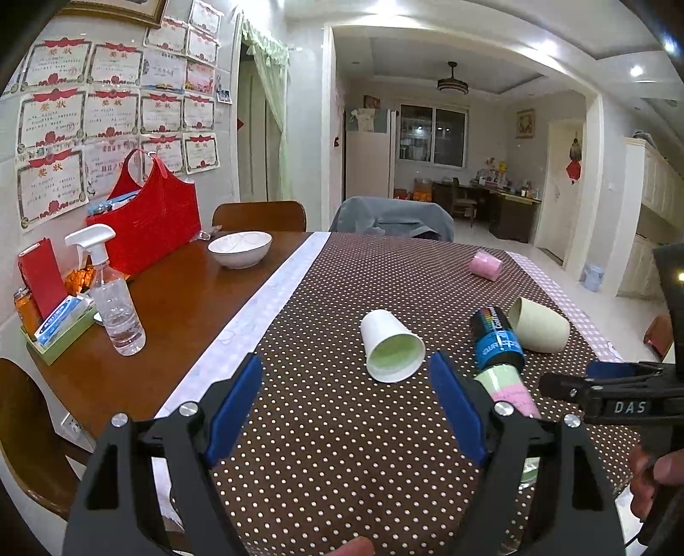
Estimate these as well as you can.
Tell me how far it is between pixel x=518, y=461 and the red bag at x=150, y=214. Give it in inches. Just the number.
34.5
Which is nearer to the camera, would you say: the red bag at x=150, y=214 or the pale cream cup at x=541, y=325?
pale cream cup
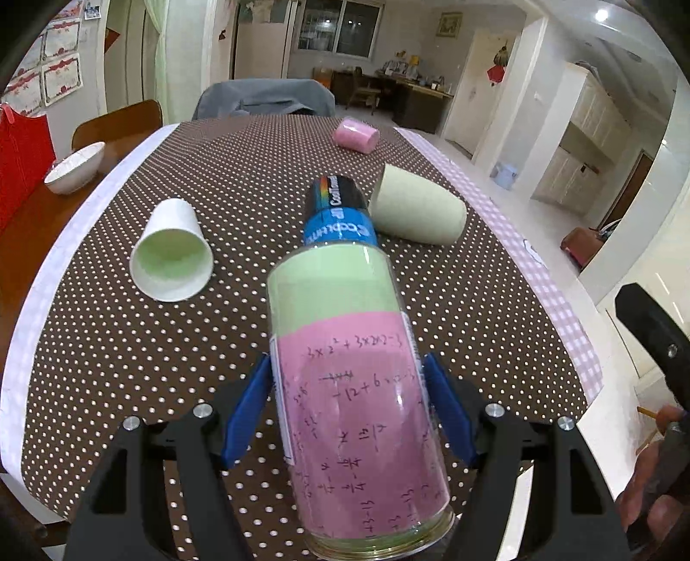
Tell me how far it is between the pink cup at x=356, y=135 and the pale green cup at x=416, y=207. Give it in inches. Just the number.
10.5
Which is nearer to the camera, would you say: the chair at x=263, y=97 or the pink cup at x=356, y=135?
pink cup
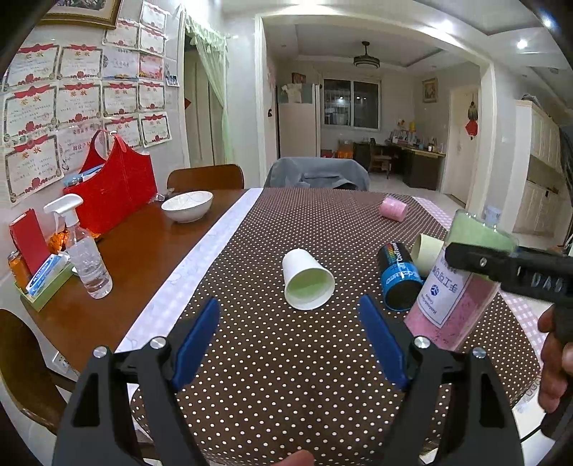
Tell me how far it is between pixel x=316, y=139 and the brown cloth at x=287, y=358. Give it in inches. Just the number.
151.7
Which is nearer to the camera, would you say: the brown cloth at x=287, y=358 or pixel x=316, y=139?
brown cloth at x=287, y=358
